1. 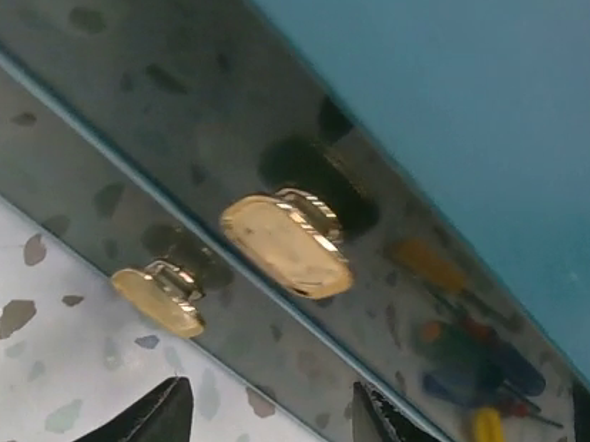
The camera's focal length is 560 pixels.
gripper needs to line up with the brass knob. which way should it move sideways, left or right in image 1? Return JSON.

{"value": "left"}

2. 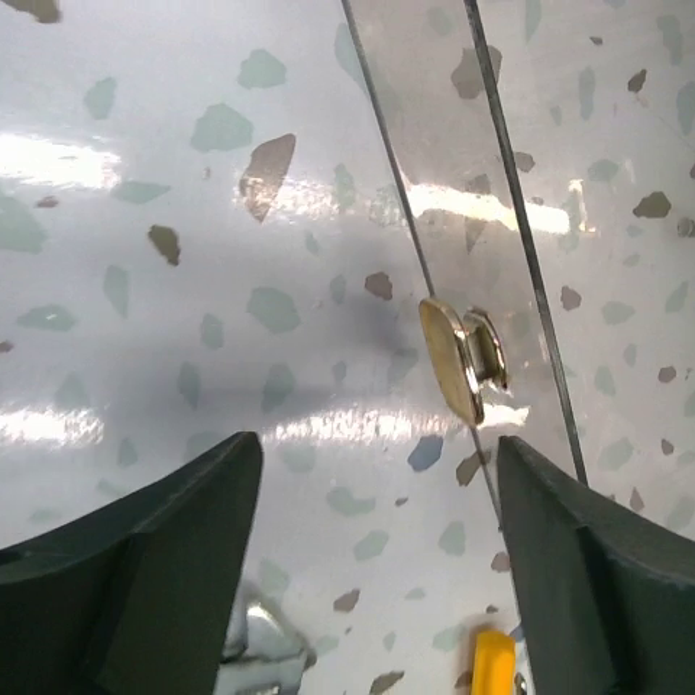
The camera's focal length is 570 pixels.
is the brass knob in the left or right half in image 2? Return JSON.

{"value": "right"}

